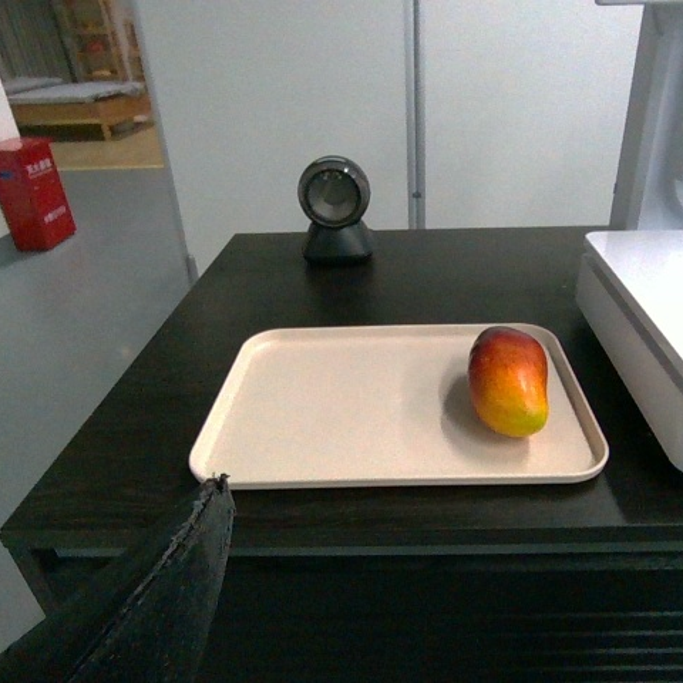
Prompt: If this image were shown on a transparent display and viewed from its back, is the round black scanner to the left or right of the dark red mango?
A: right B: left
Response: A

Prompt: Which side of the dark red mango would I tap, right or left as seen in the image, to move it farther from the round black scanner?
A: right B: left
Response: B

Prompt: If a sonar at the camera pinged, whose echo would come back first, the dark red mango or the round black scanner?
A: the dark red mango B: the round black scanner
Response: A

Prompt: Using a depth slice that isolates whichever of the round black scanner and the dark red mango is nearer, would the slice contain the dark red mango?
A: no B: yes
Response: B

